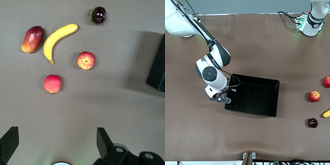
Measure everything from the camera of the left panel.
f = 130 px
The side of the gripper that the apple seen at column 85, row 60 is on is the right.
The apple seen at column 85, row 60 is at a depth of 52.8 cm.
